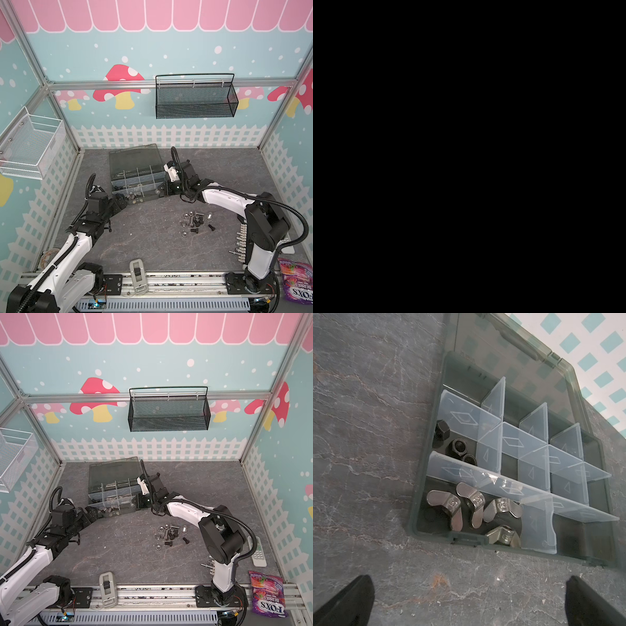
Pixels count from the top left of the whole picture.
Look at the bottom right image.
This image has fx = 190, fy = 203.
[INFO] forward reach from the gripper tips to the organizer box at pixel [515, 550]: 0.081 m
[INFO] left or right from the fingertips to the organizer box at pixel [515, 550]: right
